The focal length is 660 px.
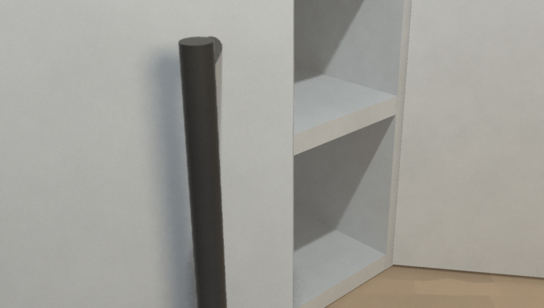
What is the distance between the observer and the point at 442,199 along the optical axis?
2.083 feet

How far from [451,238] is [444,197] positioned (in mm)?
46

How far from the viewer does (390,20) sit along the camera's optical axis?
1.889 ft

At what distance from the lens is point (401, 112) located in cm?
60.7

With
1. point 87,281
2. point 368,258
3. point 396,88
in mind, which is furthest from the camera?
point 368,258

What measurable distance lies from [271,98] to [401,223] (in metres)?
0.440

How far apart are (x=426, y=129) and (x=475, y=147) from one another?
48mm

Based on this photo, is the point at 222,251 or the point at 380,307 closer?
the point at 222,251

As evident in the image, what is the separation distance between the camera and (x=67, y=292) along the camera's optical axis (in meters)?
0.283

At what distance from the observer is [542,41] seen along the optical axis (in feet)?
1.835

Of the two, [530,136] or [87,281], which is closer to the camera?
[87,281]

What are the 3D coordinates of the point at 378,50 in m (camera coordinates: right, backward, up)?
(0.096, -0.595, 0.093)

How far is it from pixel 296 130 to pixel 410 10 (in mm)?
152

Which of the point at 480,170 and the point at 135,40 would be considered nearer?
the point at 135,40

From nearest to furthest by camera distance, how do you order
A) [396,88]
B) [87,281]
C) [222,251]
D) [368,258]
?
[222,251] < [87,281] < [396,88] < [368,258]

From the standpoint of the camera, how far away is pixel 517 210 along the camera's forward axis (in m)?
0.626

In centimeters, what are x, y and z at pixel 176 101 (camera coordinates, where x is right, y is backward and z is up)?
(-3.5, -24.4, 2.0)

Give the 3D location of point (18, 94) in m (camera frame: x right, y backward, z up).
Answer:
(-0.094, -0.247, 0.022)

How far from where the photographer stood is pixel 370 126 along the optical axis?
62.9cm

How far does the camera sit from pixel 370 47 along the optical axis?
1.972ft

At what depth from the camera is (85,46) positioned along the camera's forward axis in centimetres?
23.8

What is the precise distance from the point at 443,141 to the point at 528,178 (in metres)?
0.086

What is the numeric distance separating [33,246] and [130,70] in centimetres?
9.0
